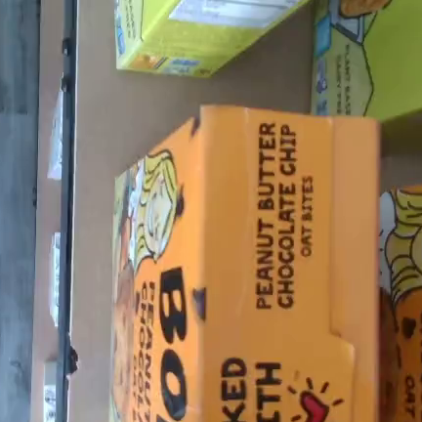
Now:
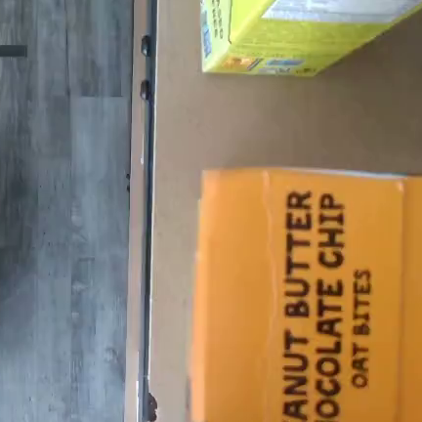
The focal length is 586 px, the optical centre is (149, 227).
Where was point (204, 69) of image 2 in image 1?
[118, 67]
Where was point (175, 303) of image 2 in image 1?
[95, 265]
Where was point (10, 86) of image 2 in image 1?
out of view
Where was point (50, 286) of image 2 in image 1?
out of view
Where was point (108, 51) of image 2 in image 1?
[14, 70]
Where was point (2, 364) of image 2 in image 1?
out of view
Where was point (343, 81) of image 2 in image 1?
[231, 82]
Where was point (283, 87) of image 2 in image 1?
[184, 85]
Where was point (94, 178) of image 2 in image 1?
out of view
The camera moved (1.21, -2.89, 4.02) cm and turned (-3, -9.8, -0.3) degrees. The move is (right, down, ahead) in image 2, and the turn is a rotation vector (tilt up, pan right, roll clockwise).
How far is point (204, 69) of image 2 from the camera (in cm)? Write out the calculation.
Match in image 1: (118, 67)
Lens distortion: small
Without the rotation = (118, 67) rotated by (3, 9.8, 0.3) degrees = (220, 33)
Shift in y = 33 - 69 = -36 px
Pixels from centre = 33 - 227 = -194 px
Depth = (focal length · move down - pixels from centre · move ahead) / shift = (586 · (-2.89) - (-194) · 4.02) / (-36) = (-1693.54 - (-779.88)) / (-36) = -913.66 / (-36) = 25.4 cm
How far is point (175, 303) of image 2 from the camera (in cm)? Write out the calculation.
Match in image 1: (95, 265)
Lens distortion: small
Without the rotation = (95, 265) rotated by (3, 9.8, 0.3) degrees = (195, 234)
Shift in y = 234 - 303 = -69 px
Pixels from centre = 234 - 227 = 7 px
Depth = (focal length · move down - pixels from centre · move ahead) / shift = (586 · (-2.89) - 7 · 4.02) / (-69) = (-1693.54 - 28.14) / (-69) = -1721.68 / (-69) = 25.0 cm
